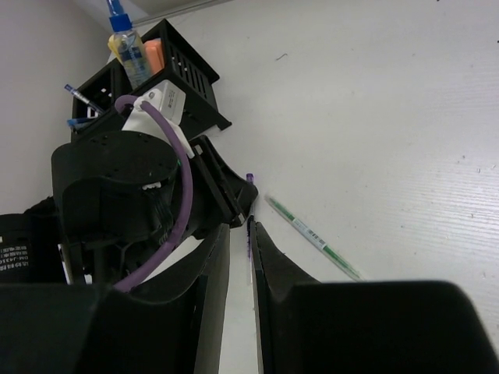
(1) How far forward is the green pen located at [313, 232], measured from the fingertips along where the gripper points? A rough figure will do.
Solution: Approximately 10 cm
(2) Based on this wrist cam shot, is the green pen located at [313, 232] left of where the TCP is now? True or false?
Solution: False
